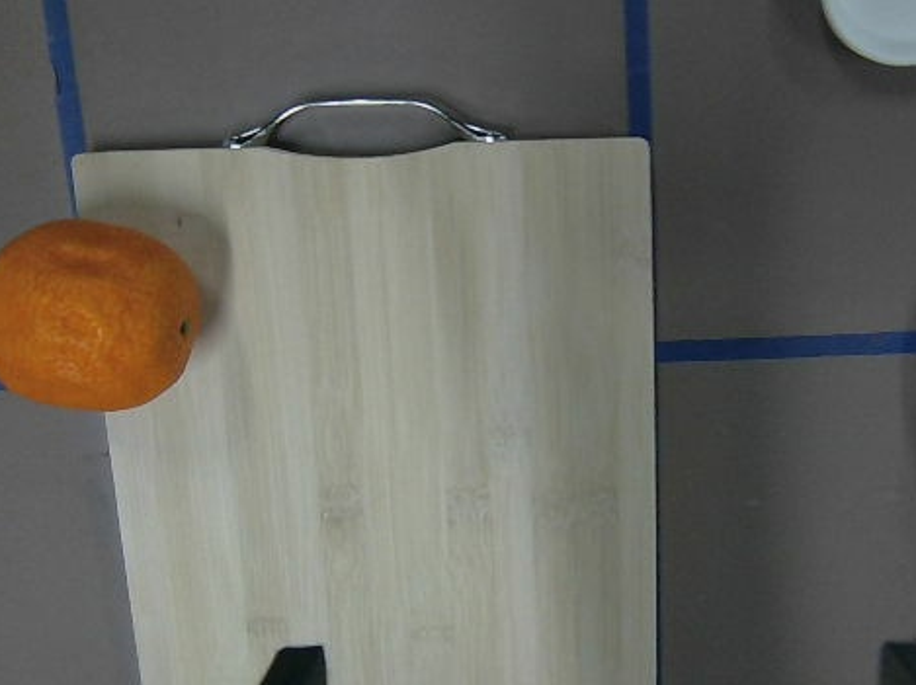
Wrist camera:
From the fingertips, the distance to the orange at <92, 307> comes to 240 mm.
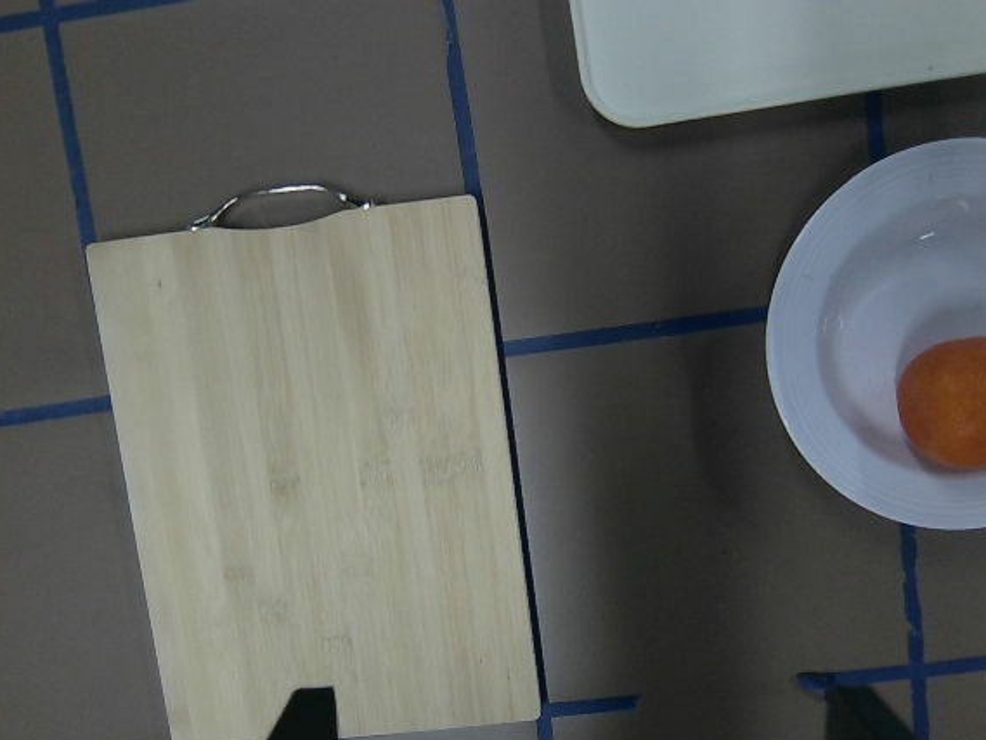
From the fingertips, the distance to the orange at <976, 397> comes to 363 mm.
